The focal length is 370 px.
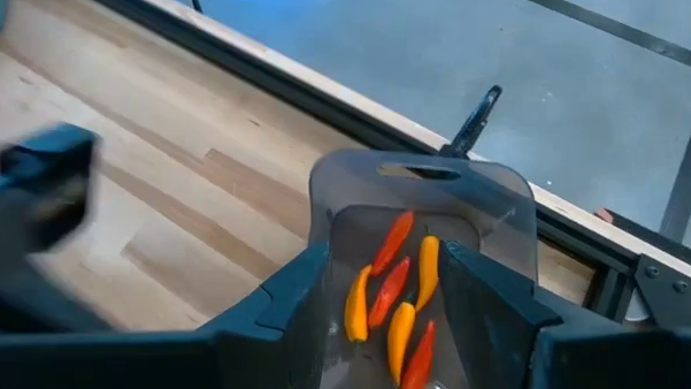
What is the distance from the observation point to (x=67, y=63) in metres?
0.37

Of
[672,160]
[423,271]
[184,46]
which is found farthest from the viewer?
[672,160]

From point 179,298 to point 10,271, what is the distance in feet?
0.59

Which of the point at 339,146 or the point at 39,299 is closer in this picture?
the point at 39,299

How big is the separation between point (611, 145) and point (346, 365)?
140.9 cm

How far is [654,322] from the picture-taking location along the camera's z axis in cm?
25.3

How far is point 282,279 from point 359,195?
0.22 m

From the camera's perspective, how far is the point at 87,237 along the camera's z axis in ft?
1.01

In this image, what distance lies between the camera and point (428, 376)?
10.33 inches

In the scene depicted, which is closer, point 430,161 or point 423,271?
point 430,161

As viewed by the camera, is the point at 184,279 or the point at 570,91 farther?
the point at 570,91

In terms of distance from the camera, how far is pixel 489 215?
29.6 cm

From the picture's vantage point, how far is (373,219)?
304mm

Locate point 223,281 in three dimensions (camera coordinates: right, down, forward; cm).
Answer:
(-9.4, 6.7, 29.2)

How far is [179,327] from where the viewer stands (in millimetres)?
281

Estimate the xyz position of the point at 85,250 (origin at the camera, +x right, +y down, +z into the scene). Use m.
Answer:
(-0.209, 0.045, 0.305)

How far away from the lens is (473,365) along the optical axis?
8.2 centimetres

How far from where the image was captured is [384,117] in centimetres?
32.5

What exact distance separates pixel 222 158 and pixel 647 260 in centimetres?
34.8

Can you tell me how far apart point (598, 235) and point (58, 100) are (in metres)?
0.49

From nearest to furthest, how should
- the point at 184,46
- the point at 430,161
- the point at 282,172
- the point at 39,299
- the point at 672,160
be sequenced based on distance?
1. the point at 39,299
2. the point at 430,161
3. the point at 282,172
4. the point at 184,46
5. the point at 672,160

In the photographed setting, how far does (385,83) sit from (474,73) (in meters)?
0.34

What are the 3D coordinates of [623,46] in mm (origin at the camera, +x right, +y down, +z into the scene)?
(1108, -589, 1421)
